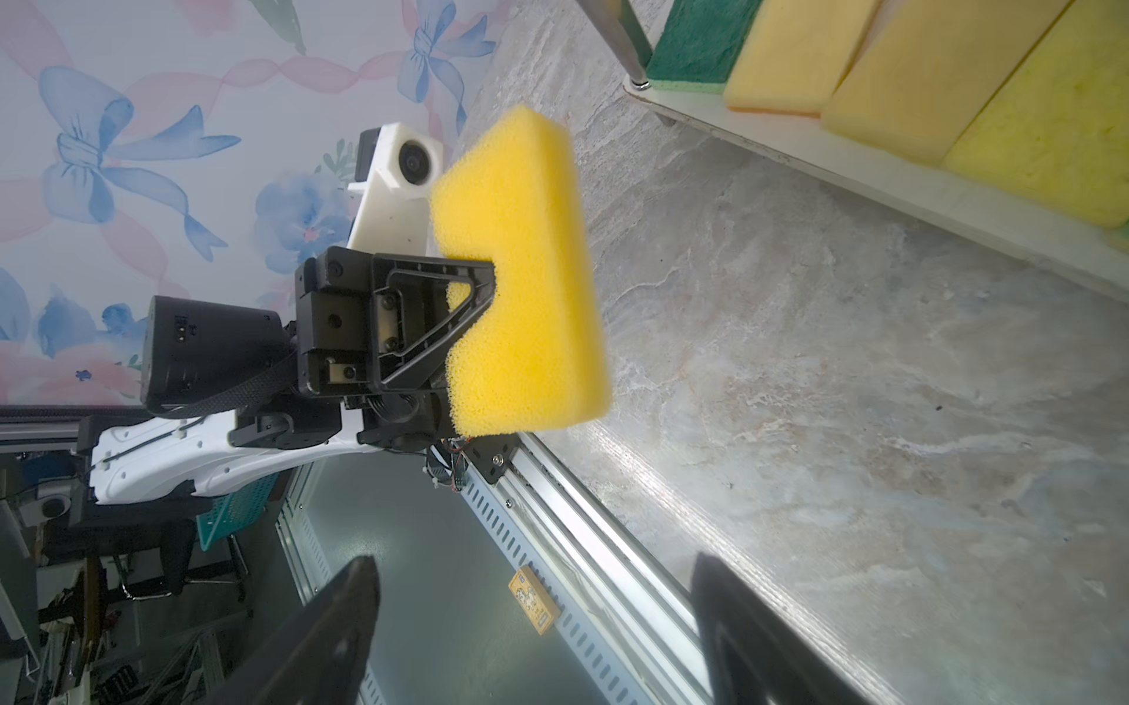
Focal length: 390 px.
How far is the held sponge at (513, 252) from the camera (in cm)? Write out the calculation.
Real size: about 11.7 cm
Opposite edges: (498, 121), (534, 430)
Size in pixels = sqrt((534 - 498)^2 + (430 - 121)^2) = 311 px
Depth = focal length * real size / size in pixels = 390 * 11.7 / 311 = 14.7 cm
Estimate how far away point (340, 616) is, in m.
0.077
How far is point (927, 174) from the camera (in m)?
0.234
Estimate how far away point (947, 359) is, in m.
0.270
